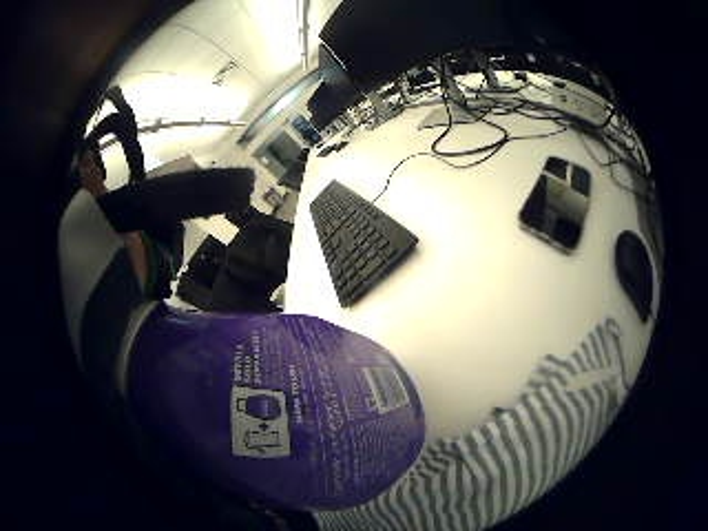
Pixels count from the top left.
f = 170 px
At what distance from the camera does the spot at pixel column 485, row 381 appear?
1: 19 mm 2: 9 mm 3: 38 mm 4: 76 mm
4
